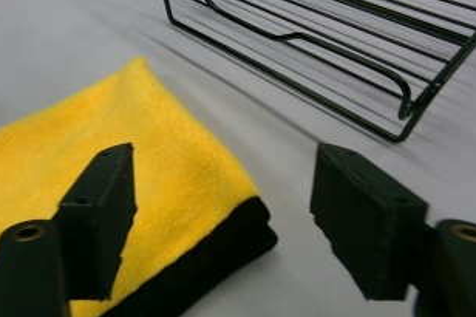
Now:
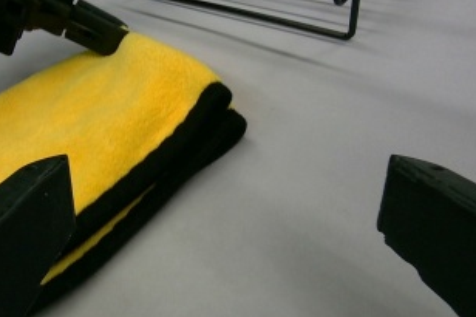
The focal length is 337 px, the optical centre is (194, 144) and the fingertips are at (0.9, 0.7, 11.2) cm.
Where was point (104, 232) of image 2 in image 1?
out of view
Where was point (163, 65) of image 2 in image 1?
[192, 155]
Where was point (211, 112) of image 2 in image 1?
[243, 237]
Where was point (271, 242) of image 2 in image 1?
out of view
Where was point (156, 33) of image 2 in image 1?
[180, 78]
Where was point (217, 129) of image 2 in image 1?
[244, 244]
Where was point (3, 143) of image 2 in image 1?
out of view
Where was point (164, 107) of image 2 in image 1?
[188, 210]
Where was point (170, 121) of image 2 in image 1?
[194, 228]
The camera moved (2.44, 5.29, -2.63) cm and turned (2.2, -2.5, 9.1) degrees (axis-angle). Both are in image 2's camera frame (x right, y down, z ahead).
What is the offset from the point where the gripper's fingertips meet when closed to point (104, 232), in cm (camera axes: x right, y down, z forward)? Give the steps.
Same point in image 1: out of view, so can't triangulate
Estimated depth: about 15.8 cm
Right of the camera = (x - centre x) * depth / focal length = (104 - 194) * 15.8 / 337 = -4.2 cm
Down from the camera = (y - centre y) * depth / focal length = (232 - 144) * 15.8 / 337 = 4.1 cm
Offset = (right, down, depth) - fingertips = (-4.2, 4.1, 15.8) - (0.9, 0.7, 11.2) = (-5.1, 3.4, 4.6) cm
Between the fingers? no
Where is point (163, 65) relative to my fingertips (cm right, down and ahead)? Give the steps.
Same point in image 1: (192, 155)
Lens distortion: small
Without the rotation = (192, 155) rotated by (-2.2, 2.5, -9.1) degrees = (209, 167)
Parallax in y = 167 - 65 = 102 px
Pixels from centre = 167 - 144 = 23 px
Depth = (focal length * move down - pixels from centre * move ahead) / parallax = (337 * 5.29 - 23 * (-2.63)) / 102 = (1782.73 - (-60.49)) / 102 = 1843.22 / 102 = 18.1 cm
Right of the camera = (x - centre x) * depth / focal length = (163 - 194) * 18.1 / 337 = -1.7 cm
Down from the camera = (y - centre y) * depth / focal length = (65 - 144) * 18.1 / 337 = -4.2 cm
Offset = (right, down, depth) - fingertips = (-1.7, -4.2, 18.1) - (0.9, 0.7, 11.2) = (-2.6, -4.9, 6.9) cm
Between the fingers? no
